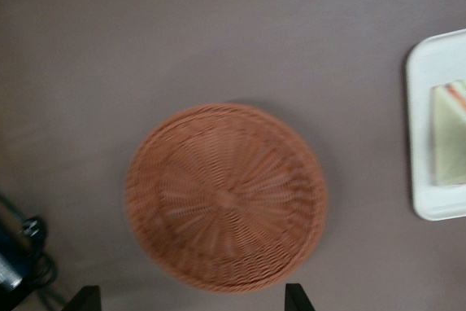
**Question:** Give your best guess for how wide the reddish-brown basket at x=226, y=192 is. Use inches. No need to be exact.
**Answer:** 11 in

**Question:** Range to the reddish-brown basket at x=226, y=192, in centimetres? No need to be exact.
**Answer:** 50 cm

